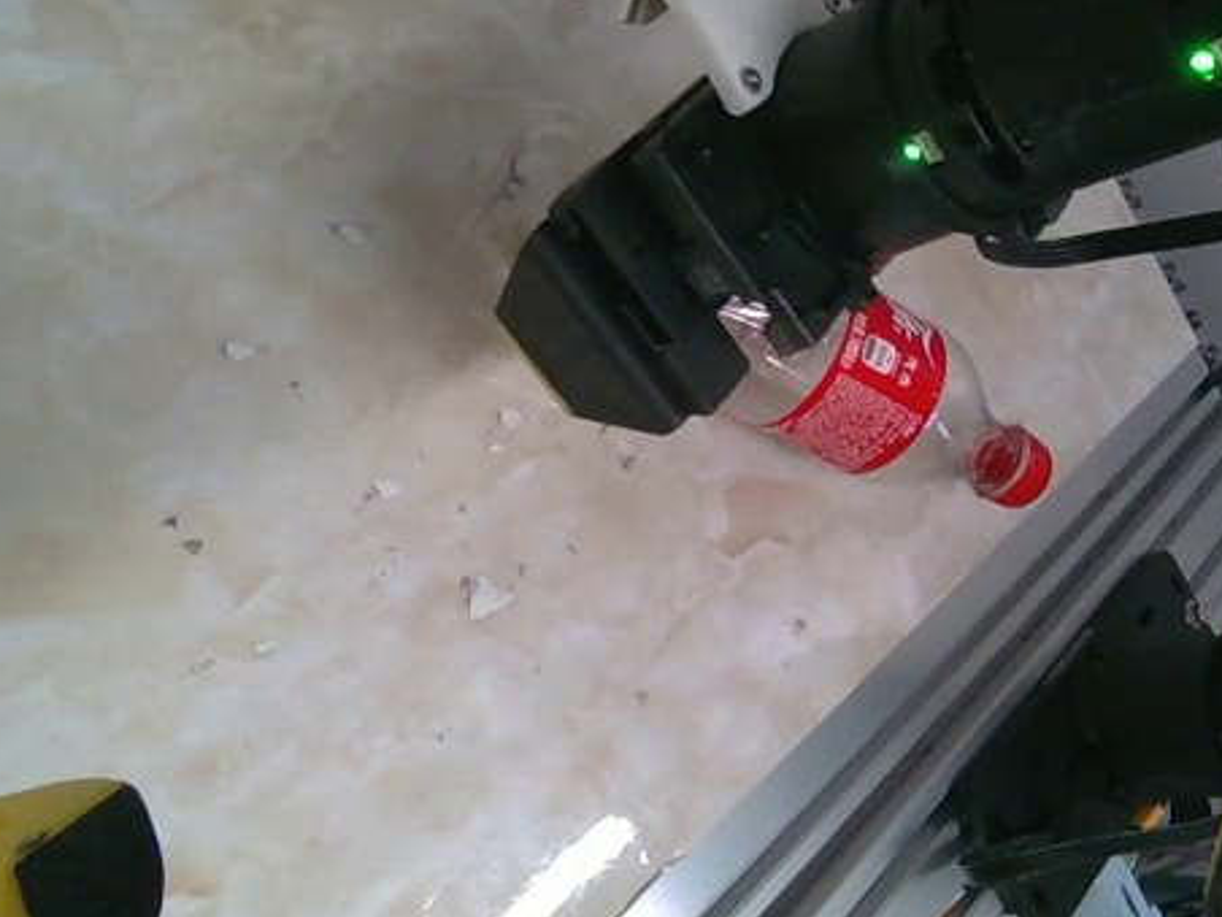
1. open gripper how much for the red label at [869, 407]?
Around 2.2 inches
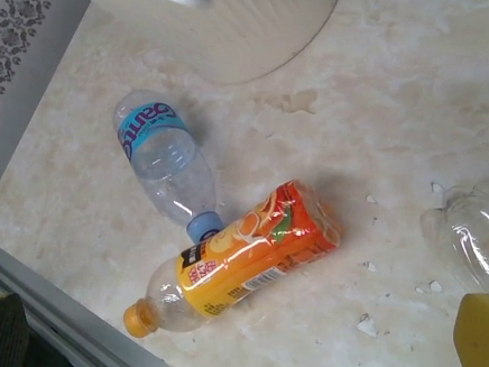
2. open gripper how much for the orange bottle at [288, 231]?
Around 2.1 inches
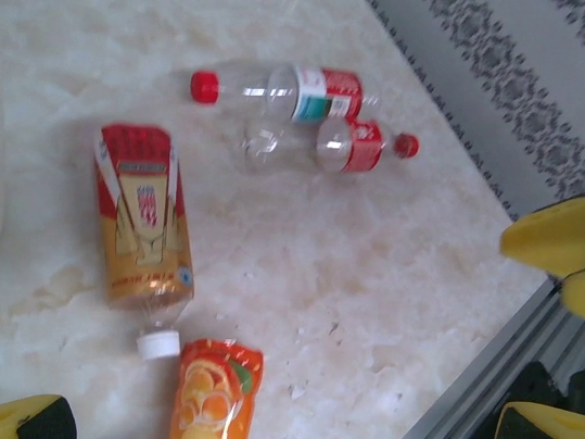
3. open gripper how much for the red cap at [205, 80]?
Around 1.1 inches
